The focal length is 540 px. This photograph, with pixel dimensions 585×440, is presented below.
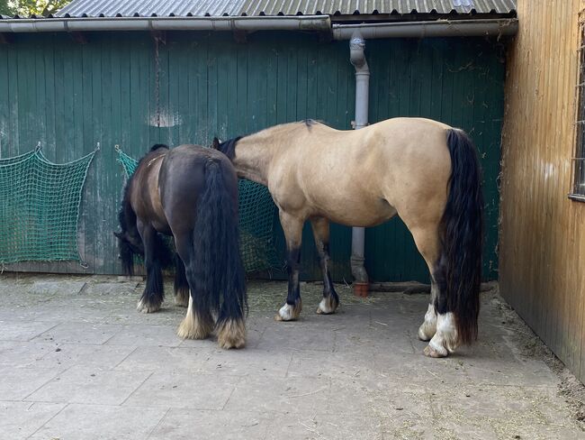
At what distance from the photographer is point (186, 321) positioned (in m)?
4.30

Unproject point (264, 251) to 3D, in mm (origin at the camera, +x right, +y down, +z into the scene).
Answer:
(-311, 341, 5965)

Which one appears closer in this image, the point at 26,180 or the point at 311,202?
the point at 311,202

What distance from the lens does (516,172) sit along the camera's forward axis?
508 centimetres

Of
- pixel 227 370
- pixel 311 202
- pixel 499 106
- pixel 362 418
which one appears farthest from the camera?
pixel 499 106

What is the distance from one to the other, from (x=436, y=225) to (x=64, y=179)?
426 cm

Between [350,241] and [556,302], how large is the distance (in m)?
2.51

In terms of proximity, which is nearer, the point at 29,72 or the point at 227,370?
the point at 227,370

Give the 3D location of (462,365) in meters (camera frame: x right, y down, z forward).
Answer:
(1.16, 0.99, 3.71)

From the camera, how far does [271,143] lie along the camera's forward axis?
515 centimetres

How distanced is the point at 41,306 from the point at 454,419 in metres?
4.12

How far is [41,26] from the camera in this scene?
18.4 ft

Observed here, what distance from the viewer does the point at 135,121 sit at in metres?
6.09

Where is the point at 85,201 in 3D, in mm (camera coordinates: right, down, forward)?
(-2364, -210, 6188)

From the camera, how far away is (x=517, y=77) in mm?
5137

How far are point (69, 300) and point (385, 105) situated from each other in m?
3.86

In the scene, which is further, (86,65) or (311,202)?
(86,65)

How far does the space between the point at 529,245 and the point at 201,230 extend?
269 cm

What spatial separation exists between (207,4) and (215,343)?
4502mm

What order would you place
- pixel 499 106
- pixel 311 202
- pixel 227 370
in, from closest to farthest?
pixel 227 370
pixel 311 202
pixel 499 106

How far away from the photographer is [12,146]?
245 inches

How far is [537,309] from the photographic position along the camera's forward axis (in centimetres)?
422

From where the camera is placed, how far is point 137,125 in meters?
6.10
